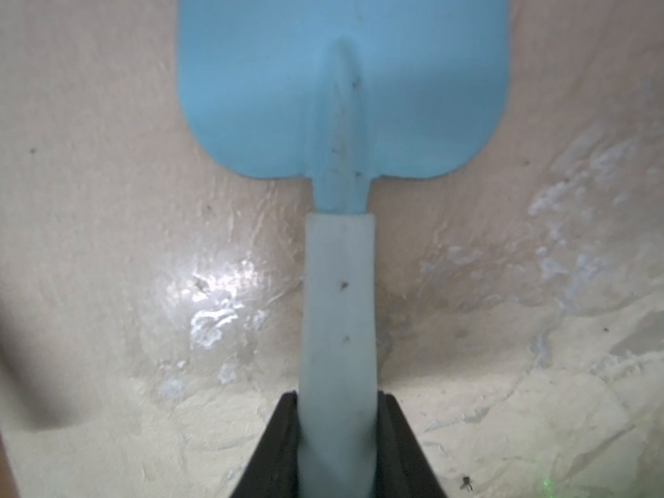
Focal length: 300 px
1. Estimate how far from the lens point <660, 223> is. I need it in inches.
3.4
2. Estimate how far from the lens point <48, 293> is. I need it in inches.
3.8
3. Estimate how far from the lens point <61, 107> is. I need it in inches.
3.1
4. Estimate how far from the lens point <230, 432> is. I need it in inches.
4.6
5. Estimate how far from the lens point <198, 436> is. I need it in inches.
4.7
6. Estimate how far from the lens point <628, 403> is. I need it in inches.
4.3
